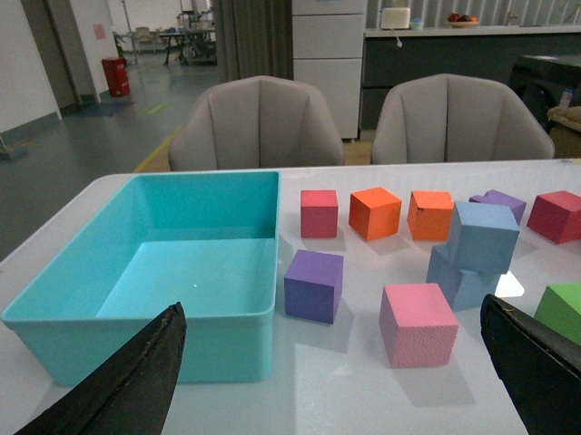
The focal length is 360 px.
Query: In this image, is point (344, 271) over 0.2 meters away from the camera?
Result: yes
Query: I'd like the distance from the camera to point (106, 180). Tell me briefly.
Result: Somewhere near 0.830 meters.
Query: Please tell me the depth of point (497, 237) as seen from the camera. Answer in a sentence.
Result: It's roughly 0.387 meters from the lens.
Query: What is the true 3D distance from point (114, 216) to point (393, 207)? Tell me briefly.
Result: Around 0.413 meters, point to point.
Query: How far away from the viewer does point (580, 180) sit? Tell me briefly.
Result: 0.761 meters from the camera.
